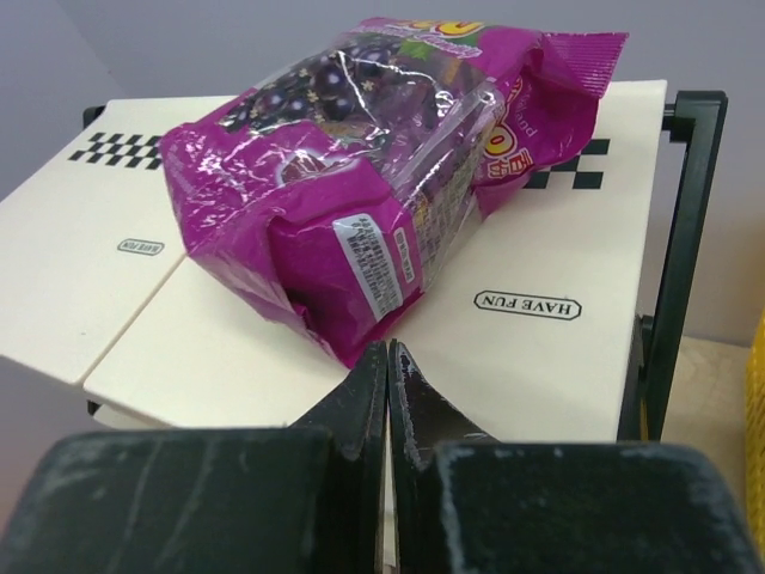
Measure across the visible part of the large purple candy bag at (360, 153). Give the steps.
Real size ≈ 14.4 cm
Edge pixels: (223, 282), (497, 26)
Size in the image = √((497 − 223)² + (282 − 26)²) = 375 px
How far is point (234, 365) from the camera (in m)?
0.204
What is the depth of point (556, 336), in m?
0.173
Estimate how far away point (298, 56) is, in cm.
51.4
